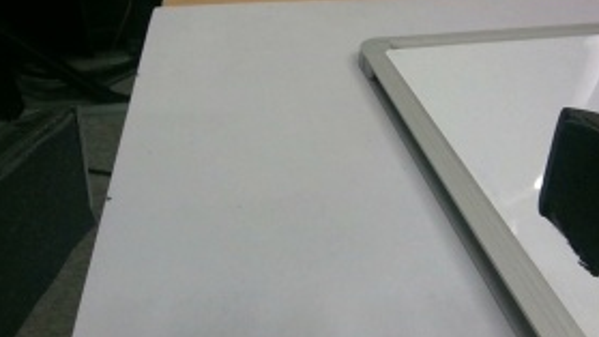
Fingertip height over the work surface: 10 cm
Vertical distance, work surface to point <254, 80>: 0 cm
